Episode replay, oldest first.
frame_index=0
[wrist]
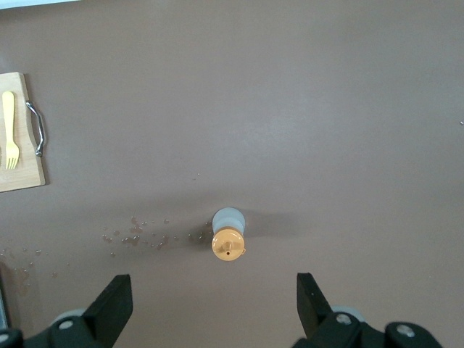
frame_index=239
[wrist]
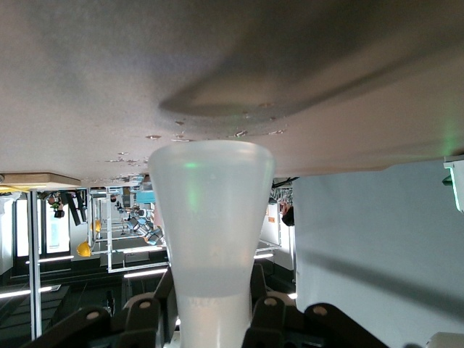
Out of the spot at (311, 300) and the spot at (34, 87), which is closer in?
The spot at (34, 87) is nearer.

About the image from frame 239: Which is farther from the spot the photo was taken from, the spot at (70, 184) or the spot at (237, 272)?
the spot at (70, 184)

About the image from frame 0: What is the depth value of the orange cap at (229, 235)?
45.8 centimetres from the camera.

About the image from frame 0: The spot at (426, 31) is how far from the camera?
Around 59.6 centimetres.

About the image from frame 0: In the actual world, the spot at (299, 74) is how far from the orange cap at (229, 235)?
The distance is about 37.5 centimetres.

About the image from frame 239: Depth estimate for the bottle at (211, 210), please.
It's 12.1 centimetres away.

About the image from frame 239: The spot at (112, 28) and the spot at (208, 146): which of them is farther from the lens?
Farther: the spot at (208, 146)

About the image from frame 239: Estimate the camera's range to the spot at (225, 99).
Approximately 12.5 centimetres.

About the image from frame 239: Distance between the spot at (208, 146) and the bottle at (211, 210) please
About 2.7 centimetres apart.

